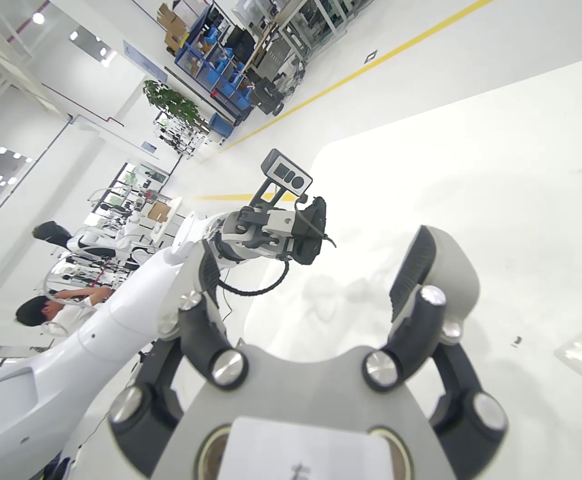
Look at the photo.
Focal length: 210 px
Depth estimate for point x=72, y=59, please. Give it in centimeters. I'd say 435.7 cm.
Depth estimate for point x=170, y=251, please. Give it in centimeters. I'd say 31.4 cm.
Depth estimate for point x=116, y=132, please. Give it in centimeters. I'd say 520.0 cm.
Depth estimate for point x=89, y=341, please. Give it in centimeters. I'd say 26.1 cm.
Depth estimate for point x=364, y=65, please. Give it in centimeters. I'd say 218.2 cm.
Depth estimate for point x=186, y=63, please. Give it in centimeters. I'd say 421.0 cm.
